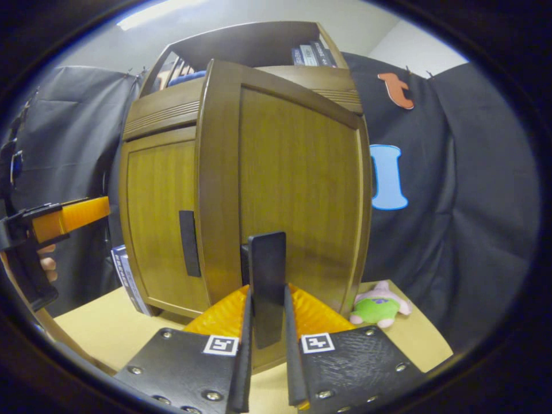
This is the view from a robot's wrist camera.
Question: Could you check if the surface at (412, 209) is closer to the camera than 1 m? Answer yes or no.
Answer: yes

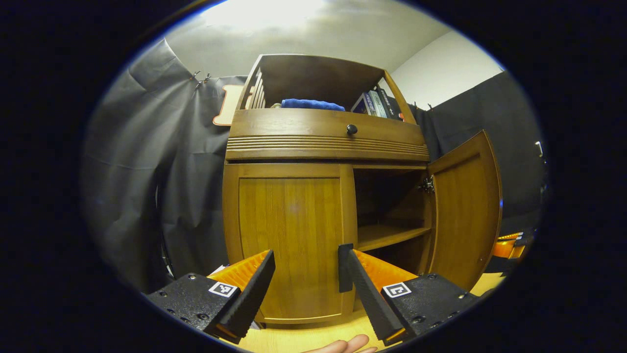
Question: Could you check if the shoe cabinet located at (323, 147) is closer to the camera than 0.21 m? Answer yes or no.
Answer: no

